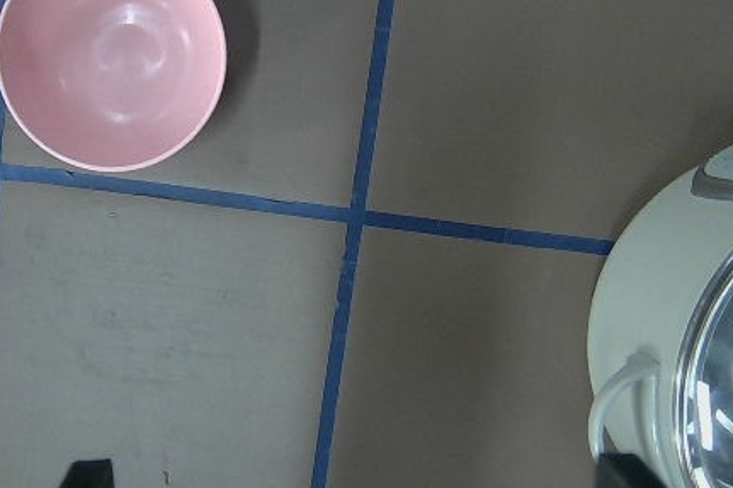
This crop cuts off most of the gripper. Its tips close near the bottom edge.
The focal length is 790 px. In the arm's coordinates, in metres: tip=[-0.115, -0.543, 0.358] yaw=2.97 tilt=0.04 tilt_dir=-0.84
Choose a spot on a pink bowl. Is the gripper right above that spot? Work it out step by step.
Pink bowl: at (109, 38)
Where the gripper would land: (322, 235)
Offset right in the picture ~ -0.134 m
Offset up in the picture ~ 0.130 m
Picture right, in the arm's axes = (cos(yaw), sin(yaw)) = (cos(2.97), sin(2.97)) = (-0.985, 0.171)
Picture up, in the arm's axes = (-sin(yaw), cos(yaw)) = (-0.171, -0.985)
Move = offset right * picture right + offset up * picture up = -0.134 * (-0.985, 0.171) + 0.130 * (-0.171, -0.985) = (0.110, -0.151) m
Target = tip + move = (-0.115, -0.543) + (0.110, -0.151) = (-0.005, -0.694) m
Length of the move = sqrt(0.110**2 + (-0.151)**2) = 0.187 m
Lined up (within 0.02 m)? 0.187 >= 0.02, so no
